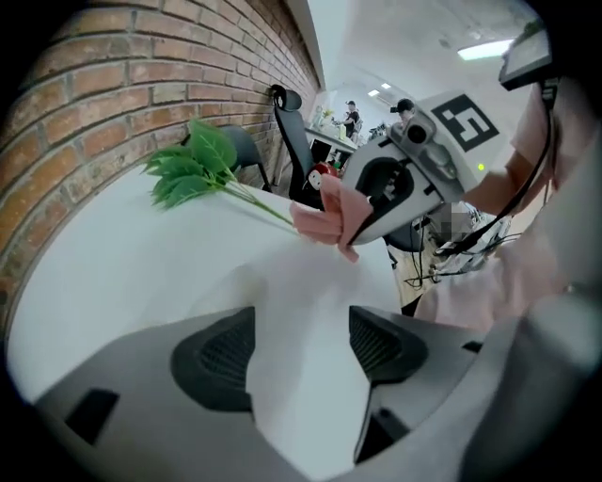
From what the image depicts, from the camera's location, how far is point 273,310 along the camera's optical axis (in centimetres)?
13.0

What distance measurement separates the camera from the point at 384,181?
145mm

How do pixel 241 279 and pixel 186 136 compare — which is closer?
pixel 241 279

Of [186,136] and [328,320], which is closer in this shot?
[328,320]

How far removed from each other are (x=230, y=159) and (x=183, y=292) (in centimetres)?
18.4

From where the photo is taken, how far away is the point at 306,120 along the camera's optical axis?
55.51 inches

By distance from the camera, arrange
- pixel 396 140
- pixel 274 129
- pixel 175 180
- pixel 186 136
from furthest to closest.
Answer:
1. pixel 274 129
2. pixel 186 136
3. pixel 175 180
4. pixel 396 140

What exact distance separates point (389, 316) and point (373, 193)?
14.7cm

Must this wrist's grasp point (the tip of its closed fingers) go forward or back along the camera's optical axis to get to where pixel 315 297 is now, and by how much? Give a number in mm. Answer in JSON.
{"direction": "forward", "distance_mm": 42}

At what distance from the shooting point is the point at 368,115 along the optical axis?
213.7cm

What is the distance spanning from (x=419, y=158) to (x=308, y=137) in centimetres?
151.3

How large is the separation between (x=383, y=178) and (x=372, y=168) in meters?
0.025

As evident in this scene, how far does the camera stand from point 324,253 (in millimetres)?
197

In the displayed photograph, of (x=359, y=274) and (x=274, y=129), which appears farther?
(x=274, y=129)

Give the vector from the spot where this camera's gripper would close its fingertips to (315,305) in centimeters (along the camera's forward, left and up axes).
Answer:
(3.5, -0.7, -1.8)

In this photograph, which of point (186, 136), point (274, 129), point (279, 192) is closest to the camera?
point (186, 136)

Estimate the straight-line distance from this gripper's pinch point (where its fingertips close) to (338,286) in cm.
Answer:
7.0

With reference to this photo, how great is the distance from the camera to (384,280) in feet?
0.650

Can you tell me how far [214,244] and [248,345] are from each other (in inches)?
4.97

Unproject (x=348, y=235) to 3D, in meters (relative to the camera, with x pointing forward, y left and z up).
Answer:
(0.121, -0.041, 0.003)

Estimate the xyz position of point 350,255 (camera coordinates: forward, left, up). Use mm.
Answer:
(138, -49, -16)

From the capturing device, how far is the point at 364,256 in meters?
0.218

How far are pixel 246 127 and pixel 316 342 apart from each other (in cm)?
89.0

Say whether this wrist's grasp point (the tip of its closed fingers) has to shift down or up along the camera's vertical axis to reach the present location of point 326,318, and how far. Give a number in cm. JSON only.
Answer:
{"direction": "down", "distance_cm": 3.2}

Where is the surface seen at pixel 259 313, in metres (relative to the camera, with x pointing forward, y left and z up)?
(0.124, 0.041, -0.071)

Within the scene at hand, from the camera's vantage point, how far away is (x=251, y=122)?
2.015ft

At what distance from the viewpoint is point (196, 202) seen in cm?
18.5
